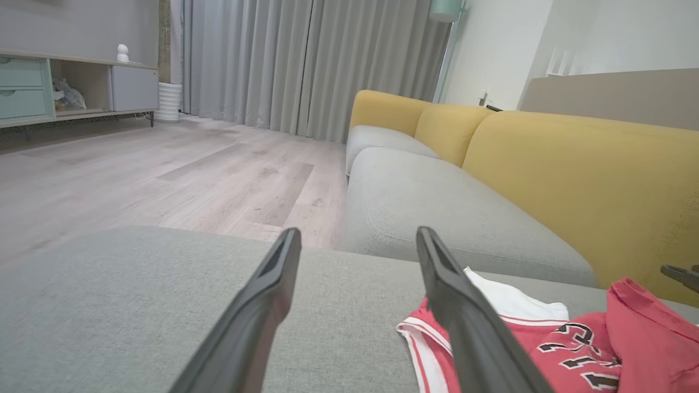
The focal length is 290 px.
Is the camera more than 1000 millimeters away from pixel (x=328, y=164)?
Answer:
yes
Is the camera more than 5100 millimeters away from pixel (x=434, y=27)?
Answer:
no
Is the camera more than 1000 millimeters away from pixel (x=503, y=237)?
Answer:
no
